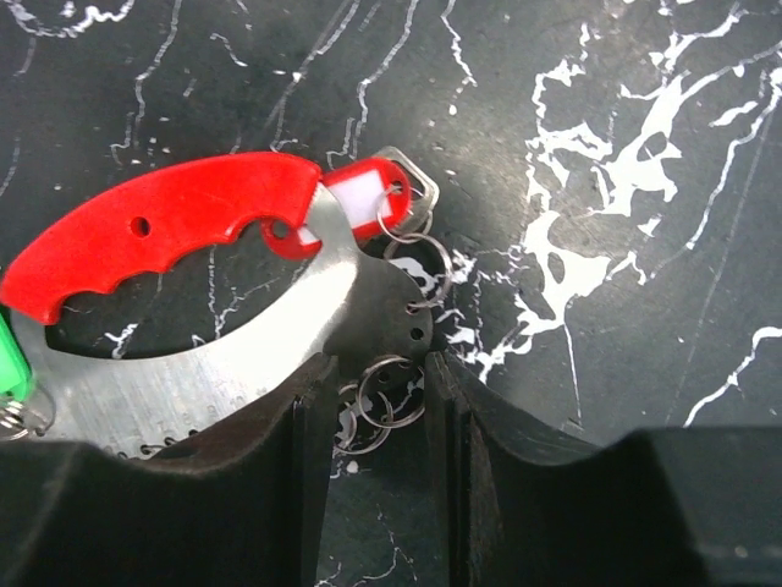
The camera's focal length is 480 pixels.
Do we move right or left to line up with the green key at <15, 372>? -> left
